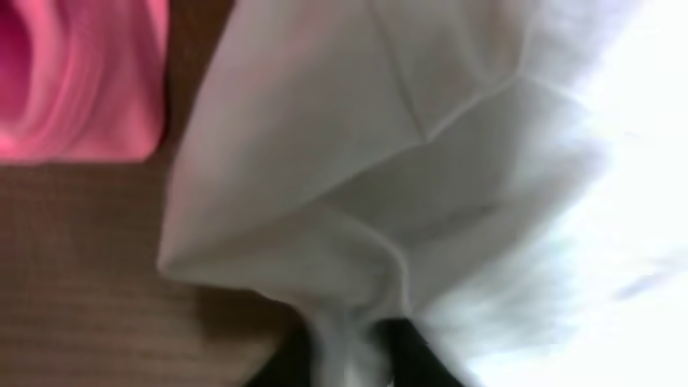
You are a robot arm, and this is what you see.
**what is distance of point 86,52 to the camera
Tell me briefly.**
Around 6 cm.

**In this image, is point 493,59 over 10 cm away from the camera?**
Nope.

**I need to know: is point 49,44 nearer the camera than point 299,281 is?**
Yep.

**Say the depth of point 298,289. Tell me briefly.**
Roughly 9 cm.

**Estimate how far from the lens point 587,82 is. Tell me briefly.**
Estimated at 8 cm.

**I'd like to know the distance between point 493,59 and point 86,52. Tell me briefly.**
Close to 8 cm.

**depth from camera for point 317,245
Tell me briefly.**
8 cm from the camera.

